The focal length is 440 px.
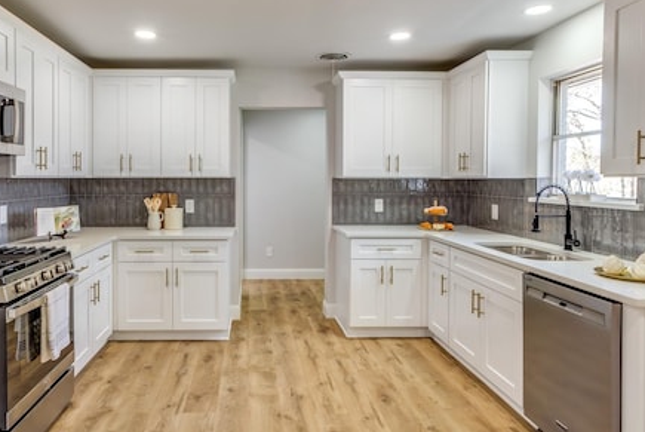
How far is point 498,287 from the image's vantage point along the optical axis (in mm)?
2907

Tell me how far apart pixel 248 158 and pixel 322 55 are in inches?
95.0

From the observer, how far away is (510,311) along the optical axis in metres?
2.80

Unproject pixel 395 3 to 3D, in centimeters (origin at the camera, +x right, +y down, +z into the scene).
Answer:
(45, -135, 278)

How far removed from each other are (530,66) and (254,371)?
125 inches

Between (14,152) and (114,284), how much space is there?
1557 millimetres

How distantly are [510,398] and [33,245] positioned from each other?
318 centimetres

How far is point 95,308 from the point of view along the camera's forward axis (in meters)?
3.16

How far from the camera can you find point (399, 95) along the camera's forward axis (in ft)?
13.7

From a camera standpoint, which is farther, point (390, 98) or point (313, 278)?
point (313, 278)

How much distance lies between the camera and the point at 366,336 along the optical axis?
4033mm

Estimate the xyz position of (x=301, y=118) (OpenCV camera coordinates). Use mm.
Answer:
(-304, -1368, 6031)

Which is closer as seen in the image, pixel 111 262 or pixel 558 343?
pixel 558 343

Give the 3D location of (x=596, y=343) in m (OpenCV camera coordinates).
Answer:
(1.17, 0.54, 2.14)

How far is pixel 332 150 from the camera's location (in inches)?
176

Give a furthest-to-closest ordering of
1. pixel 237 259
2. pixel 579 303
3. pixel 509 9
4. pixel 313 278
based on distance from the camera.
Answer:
pixel 313 278 → pixel 237 259 → pixel 509 9 → pixel 579 303

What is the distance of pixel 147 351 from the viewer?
3505mm

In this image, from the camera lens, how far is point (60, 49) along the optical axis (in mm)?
3011

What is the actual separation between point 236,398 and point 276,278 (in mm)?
3396

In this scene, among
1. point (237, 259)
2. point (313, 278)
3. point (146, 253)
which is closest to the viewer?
point (146, 253)

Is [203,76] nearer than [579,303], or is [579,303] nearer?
[579,303]

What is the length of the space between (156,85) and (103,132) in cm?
66

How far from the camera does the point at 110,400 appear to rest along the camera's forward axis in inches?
106
